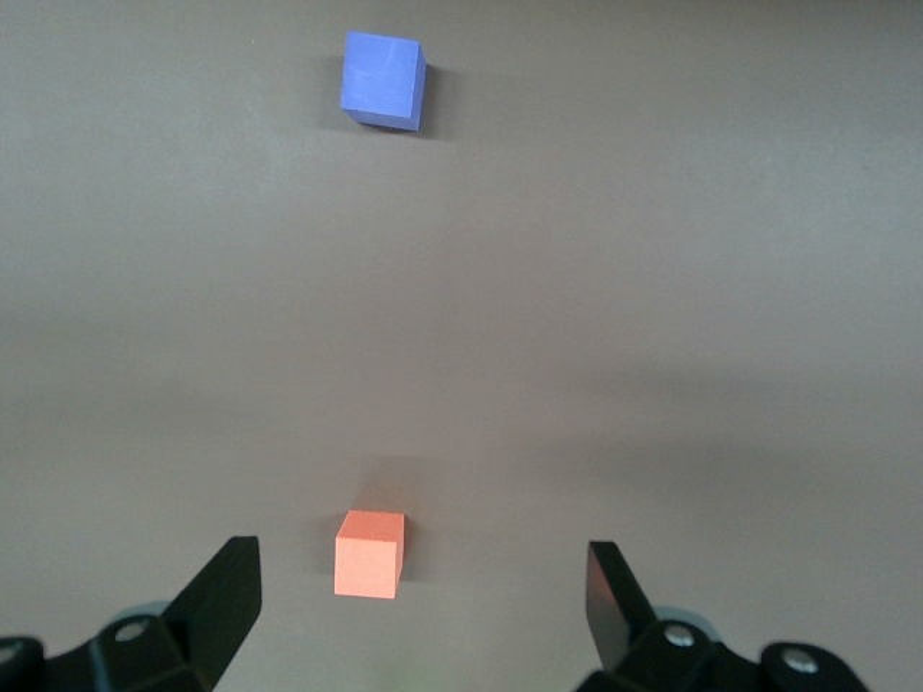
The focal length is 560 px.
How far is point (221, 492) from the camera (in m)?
0.59
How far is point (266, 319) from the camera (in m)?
0.56
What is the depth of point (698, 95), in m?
0.51
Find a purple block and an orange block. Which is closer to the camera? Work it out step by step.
Purple block: pixel (385, 80), depth: about 45.4 cm
Orange block: pixel (371, 551), depth: about 54.4 cm
Compare the depths: 45.4 < 54.4
Closer to the camera: purple block
